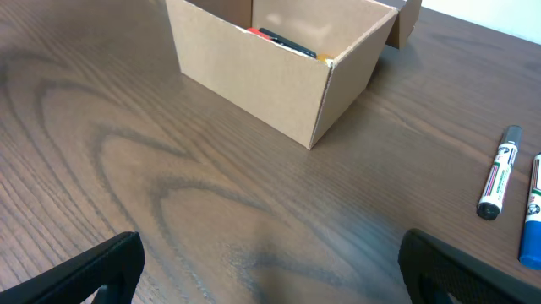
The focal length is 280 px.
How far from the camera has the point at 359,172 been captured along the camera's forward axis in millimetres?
265

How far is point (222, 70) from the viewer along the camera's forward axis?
28.3 cm

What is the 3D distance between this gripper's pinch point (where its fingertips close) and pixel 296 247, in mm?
129

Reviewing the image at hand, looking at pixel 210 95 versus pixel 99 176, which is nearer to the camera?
pixel 99 176

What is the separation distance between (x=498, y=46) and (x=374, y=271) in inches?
18.16

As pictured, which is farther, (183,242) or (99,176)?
(99,176)

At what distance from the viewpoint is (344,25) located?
31.3cm

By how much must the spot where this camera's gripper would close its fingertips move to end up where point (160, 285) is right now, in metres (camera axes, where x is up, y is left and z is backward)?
(-0.060, 0.076, -0.097)

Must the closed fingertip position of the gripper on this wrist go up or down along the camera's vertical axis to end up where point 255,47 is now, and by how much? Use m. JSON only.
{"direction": "up", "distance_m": 0.122}

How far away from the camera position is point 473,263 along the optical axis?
0.225 ft

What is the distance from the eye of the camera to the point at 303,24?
0.348m

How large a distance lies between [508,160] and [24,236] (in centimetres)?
42.9

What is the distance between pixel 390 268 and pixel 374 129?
5.91 inches

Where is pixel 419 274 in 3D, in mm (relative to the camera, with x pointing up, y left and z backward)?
(-37, -46, -82)

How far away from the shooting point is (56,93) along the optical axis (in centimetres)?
30.6

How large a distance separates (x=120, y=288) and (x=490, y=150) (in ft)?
1.179

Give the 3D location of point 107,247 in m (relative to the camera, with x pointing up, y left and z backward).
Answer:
(-0.028, 0.046, -0.078)

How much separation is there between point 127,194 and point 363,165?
0.220 meters

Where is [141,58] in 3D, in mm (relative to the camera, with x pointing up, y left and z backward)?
(121, 166, -357)

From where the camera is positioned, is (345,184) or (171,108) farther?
(171,108)

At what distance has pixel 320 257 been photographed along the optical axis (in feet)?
0.693

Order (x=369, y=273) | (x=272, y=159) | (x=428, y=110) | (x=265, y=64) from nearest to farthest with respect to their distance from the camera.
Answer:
(x=369, y=273)
(x=265, y=64)
(x=272, y=159)
(x=428, y=110)

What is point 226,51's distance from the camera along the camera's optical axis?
257mm

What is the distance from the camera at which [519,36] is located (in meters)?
0.473

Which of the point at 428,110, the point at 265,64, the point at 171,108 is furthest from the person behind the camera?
the point at 428,110

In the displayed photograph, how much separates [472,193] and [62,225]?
0.359m

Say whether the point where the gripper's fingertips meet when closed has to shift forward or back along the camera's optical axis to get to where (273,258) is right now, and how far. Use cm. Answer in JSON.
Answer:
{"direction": "forward", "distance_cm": 11.4}
